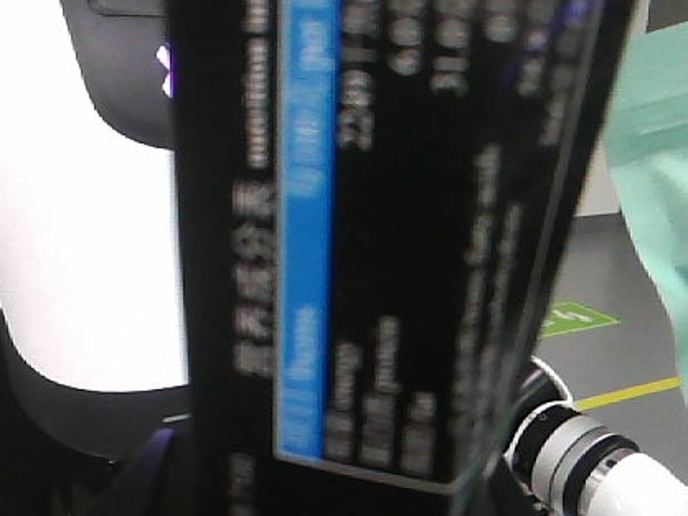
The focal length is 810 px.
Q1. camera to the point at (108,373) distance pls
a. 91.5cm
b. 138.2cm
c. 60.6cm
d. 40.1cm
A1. c. 60.6cm

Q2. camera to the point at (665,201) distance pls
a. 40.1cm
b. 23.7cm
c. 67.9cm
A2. b. 23.7cm

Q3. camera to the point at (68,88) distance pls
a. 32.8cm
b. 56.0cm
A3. b. 56.0cm

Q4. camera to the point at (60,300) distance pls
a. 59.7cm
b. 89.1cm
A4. a. 59.7cm

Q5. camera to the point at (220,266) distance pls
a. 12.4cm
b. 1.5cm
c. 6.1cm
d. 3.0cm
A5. c. 6.1cm

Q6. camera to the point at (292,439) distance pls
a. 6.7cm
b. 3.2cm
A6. a. 6.7cm

